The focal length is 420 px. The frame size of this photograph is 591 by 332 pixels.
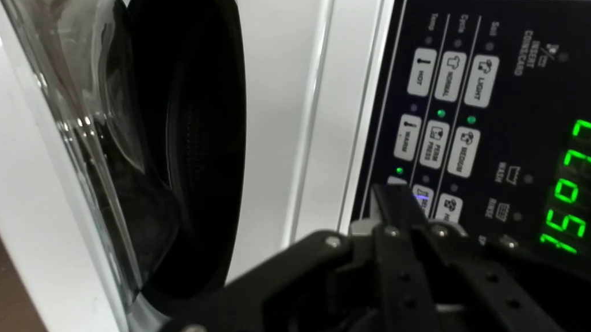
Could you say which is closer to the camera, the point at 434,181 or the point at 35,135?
the point at 434,181

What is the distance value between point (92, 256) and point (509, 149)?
26.4cm

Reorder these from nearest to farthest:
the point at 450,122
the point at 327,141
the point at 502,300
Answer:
the point at 502,300
the point at 450,122
the point at 327,141

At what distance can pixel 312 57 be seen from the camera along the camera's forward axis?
0.264m

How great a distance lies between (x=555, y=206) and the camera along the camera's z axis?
0.176 m

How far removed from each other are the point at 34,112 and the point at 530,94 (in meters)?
0.266

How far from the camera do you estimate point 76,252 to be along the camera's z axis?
10.84 inches

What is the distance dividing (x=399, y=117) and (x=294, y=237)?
112mm

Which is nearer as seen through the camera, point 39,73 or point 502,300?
point 502,300

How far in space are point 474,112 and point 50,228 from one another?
0.252 m

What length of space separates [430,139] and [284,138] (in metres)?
0.107

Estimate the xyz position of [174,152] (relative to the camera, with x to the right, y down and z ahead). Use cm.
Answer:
(-21.0, -2.3, 74.3)

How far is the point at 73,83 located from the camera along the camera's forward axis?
1.044 feet

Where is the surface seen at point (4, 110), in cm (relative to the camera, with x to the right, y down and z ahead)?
(-16.1, -3.1, 24.1)

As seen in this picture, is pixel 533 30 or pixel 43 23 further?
pixel 43 23

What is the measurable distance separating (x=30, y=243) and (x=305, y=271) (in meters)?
0.222

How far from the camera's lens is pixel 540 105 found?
0.178m

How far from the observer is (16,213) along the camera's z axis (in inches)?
9.90

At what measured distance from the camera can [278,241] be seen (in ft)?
0.977

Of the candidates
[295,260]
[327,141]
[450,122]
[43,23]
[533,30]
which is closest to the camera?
[295,260]

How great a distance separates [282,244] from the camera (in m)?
0.293

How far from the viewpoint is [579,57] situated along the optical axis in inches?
6.57

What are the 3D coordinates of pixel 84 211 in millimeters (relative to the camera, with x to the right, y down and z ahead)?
(-136, 30, 278)
